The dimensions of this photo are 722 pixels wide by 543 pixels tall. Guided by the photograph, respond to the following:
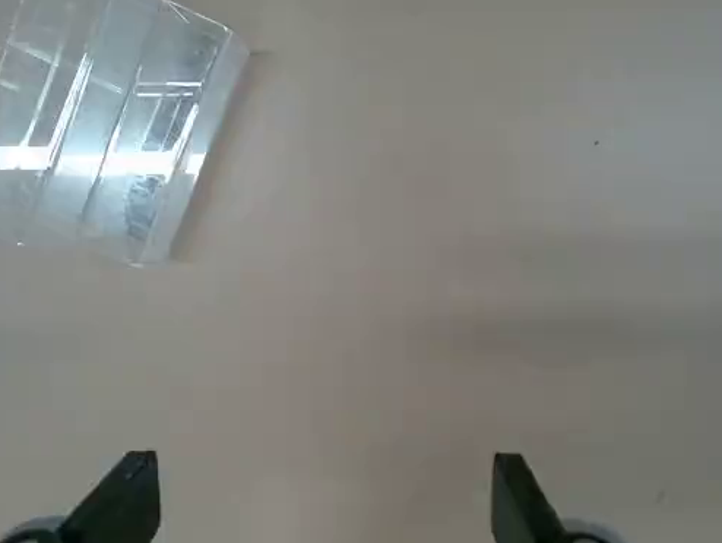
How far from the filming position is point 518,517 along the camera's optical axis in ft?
0.373

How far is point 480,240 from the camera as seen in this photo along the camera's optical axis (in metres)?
0.591

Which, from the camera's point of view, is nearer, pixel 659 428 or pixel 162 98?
pixel 162 98

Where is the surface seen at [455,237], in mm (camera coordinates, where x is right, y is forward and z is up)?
(98, 591, 35)

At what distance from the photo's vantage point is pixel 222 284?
60.3 centimetres

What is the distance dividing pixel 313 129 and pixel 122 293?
269mm

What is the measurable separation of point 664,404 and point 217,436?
48.9cm

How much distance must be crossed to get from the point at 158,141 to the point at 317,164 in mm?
165

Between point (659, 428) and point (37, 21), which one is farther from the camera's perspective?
point (659, 428)

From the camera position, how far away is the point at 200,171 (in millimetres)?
587

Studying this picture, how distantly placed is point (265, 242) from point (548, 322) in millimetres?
311

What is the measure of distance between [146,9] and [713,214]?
61.1 centimetres

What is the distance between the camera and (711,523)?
0.622 m

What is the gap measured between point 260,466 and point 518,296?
33.7 centimetres

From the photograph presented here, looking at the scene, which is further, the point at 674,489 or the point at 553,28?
the point at 674,489

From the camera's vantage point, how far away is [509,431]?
615 millimetres

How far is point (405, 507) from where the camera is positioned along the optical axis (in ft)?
2.064

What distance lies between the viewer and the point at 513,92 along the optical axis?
57.2cm

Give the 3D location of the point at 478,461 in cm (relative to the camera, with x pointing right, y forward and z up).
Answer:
(12.9, 62.1, -20.9)

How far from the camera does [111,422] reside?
62.4 centimetres

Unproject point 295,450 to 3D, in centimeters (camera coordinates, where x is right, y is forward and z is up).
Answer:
(-7.2, 62.4, -19.7)
